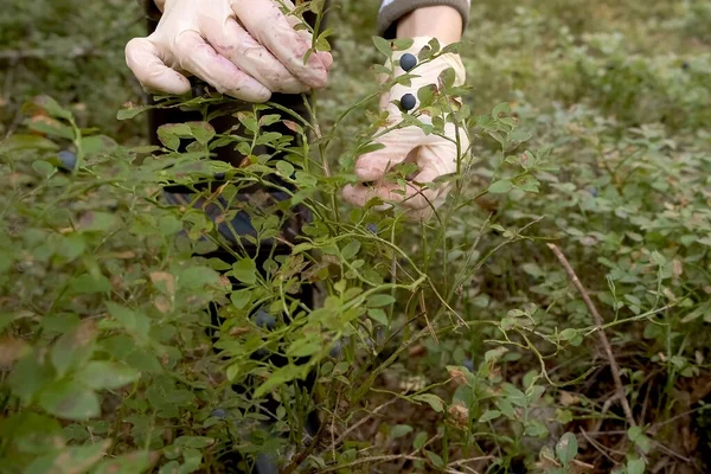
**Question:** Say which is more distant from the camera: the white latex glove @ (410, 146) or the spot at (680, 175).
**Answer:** spot at (680, 175)

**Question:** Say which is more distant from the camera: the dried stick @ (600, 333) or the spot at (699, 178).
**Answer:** spot at (699, 178)

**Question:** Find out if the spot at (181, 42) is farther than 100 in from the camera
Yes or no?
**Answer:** No.

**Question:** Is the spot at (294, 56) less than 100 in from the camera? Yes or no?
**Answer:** Yes.

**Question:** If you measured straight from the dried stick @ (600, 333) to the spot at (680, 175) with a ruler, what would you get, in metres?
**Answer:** 0.347

